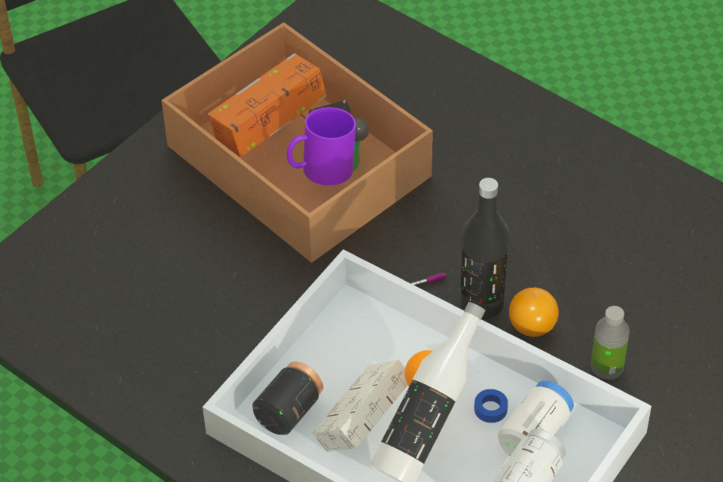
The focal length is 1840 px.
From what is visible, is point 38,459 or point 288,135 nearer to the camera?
point 288,135

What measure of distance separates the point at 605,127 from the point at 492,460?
0.791 meters

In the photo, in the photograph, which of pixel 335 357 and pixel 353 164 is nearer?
pixel 335 357

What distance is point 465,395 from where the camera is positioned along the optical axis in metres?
3.060

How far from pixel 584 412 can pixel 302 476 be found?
1.587 feet

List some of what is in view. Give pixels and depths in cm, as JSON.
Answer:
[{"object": "plug", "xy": [430, 279], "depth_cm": 321.6}]

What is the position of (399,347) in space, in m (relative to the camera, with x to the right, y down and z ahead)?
(0.065, 0.181, 3.128)

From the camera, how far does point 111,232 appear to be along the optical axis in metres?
3.311

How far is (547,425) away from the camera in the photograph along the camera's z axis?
2.939m

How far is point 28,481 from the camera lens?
13.332 feet

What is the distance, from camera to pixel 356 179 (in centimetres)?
338.3

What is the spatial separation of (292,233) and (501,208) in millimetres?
389

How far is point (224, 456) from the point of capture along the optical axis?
2990 mm

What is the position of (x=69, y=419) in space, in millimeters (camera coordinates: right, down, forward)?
(-662, 405, 4171)

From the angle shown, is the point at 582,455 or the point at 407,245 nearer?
the point at 582,455

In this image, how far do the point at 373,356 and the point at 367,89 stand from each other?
54.1cm

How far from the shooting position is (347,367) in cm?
310.1

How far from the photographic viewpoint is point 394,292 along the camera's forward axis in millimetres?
3148
